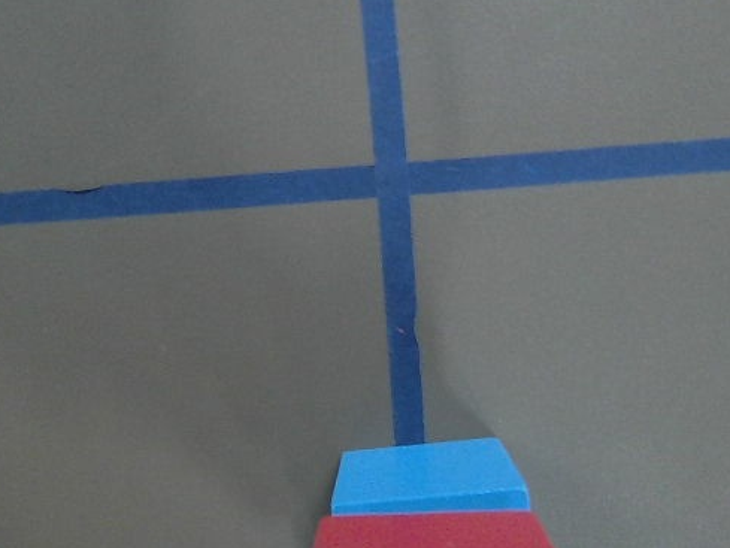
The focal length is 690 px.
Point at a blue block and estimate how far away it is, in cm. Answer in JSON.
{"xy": [468, 475], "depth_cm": 18.6}
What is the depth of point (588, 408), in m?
0.220
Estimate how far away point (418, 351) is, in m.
0.219
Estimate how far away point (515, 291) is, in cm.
21.7
